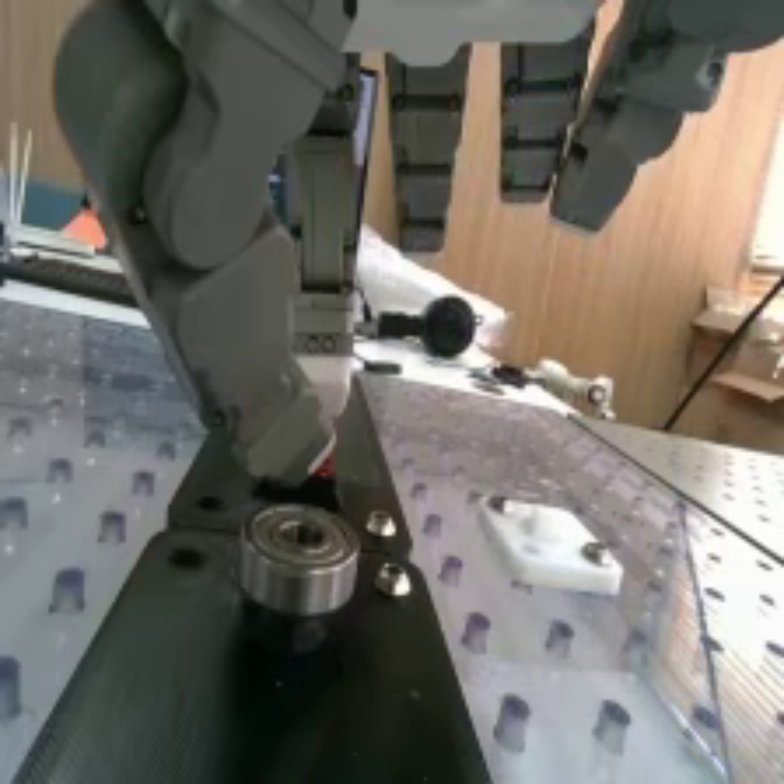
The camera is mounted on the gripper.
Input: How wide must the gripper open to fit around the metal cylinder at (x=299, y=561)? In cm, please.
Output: 2.1 cm
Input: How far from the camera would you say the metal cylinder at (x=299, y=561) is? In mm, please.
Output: 88 mm
